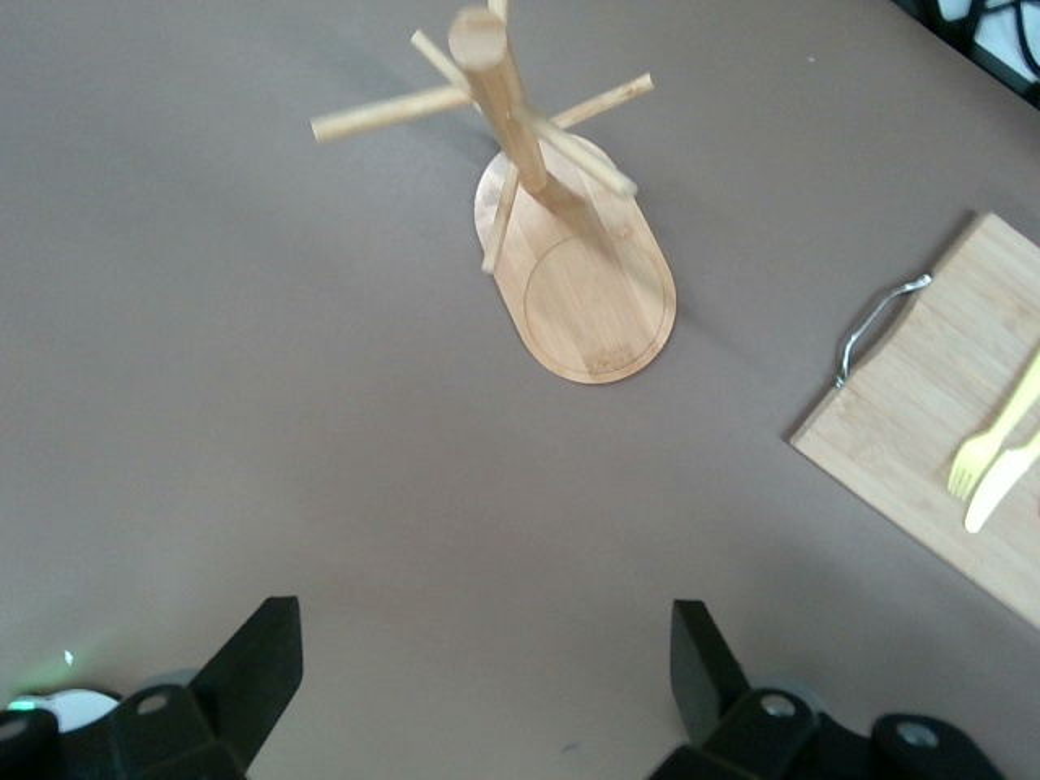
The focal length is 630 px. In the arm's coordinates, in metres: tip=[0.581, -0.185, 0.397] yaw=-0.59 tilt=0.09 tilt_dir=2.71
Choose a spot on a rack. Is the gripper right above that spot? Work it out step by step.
Rack: at (561, 244)
Where the gripper would land: (552, 420)
Gap right in the picture ≈ 0.010 m
Gap up in the picture ≈ 0.152 m
Picture right, in the arm's axes = (cos(yaw), sin(yaw)) = (cos(-0.59), sin(-0.59)) = (0.831, -0.556)
Picture up, in the arm's axes = (-sin(yaw), cos(yaw)) = (0.556, 0.831)
Move = gap right * picture right + gap up * picture up = 0.010 * (0.831, -0.556) + 0.152 * (0.556, 0.831) = (0.093, 0.121) m
Target = tip + move = (0.581, -0.185) + (0.093, 0.121) = (0.674, -0.064) m
Distance to move = sqrt(0.093^2 + 0.121^2) = 0.153 m
Lined up (within 0.02 m)? 0.153 >= 0.02, so no
